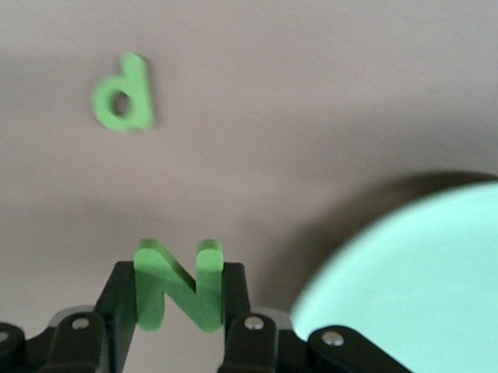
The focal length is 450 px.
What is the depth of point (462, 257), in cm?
21.3
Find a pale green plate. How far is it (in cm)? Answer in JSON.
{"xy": [457, 283], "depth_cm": 21.7}
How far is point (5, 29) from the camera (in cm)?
19.8
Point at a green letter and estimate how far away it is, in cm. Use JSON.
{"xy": [160, 274], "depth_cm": 14.7}
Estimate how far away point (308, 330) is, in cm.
20.7
